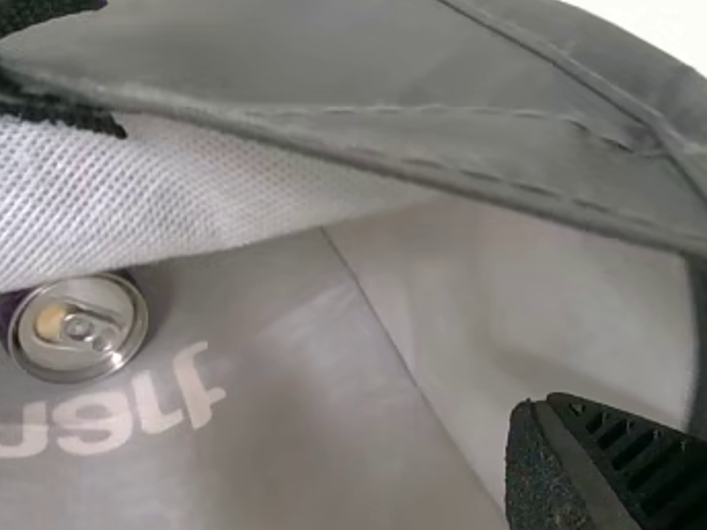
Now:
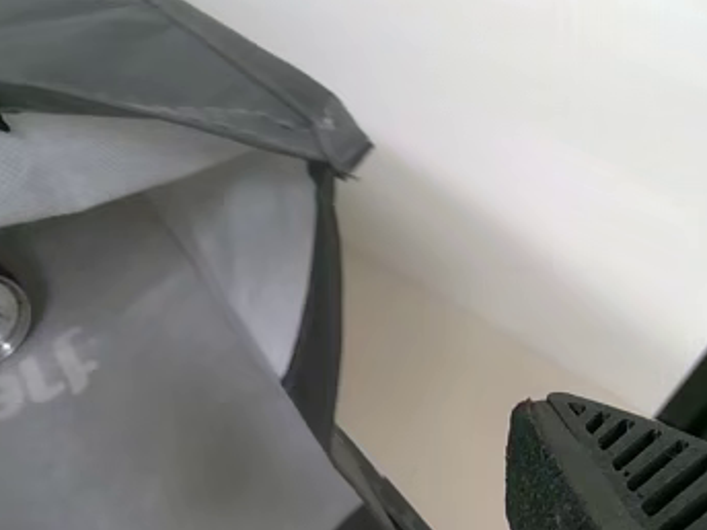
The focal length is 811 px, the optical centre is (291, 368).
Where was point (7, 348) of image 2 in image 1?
[117, 360]
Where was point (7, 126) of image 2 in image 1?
[121, 129]
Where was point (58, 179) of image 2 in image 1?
[198, 209]
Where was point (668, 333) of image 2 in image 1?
out of view
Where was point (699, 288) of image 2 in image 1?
out of view
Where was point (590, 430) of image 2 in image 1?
on the gripper
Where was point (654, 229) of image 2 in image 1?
out of view
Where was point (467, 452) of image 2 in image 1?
out of view
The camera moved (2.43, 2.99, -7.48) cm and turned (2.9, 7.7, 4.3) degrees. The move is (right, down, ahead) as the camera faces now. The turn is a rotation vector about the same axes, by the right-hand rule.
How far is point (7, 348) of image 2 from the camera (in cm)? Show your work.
Match in image 1: (117, 360)
Lens distortion: small
Without the rotation = (117, 360) rotated by (-2.9, -7.7, -4.3) degrees = (0, 419)
Disparity in y = 419 − 348 = 71 px
Pixels from centre = 419 − 368 = 51 px
Depth = (focal length × move down − pixels from centre × move ahead) ÷ disparity = (811 × 2.99 − 51 × (-7.48)) ÷ 71 = (2424.89 − (-381.48)) ÷ 71 = 2806.37 ÷ 71 = 39.5 cm
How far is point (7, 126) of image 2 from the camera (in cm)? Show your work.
Match in image 1: (121, 129)
Lens distortion: small
Without the rotation = (121, 129) rotated by (-2.9, -7.7, -4.3) degrees = (-10, 182)
Disparity in y = 182 − 126 = 56 px
Pixels from centre = 182 − 368 = -186 px
Depth = (focal length × move down − pixels from centre × move ahead) ÷ disparity = (811 × 2.99 − (-186) × (-7.48)) ÷ 56 = (2424.89 − 1391.28) ÷ 56 = 1033.61 ÷ 56 = 18.5 cm
